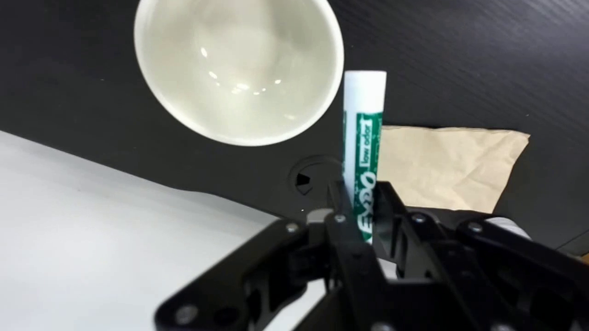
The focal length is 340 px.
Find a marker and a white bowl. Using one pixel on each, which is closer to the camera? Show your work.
Marker: at (365, 83), depth ≈ 14.3 cm
White bowl: at (240, 58), depth ≈ 25.6 cm
Comparison: 14.3 < 25.6
Answer: marker
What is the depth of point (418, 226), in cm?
12.1
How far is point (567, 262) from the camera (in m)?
0.10
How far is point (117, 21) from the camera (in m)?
0.25
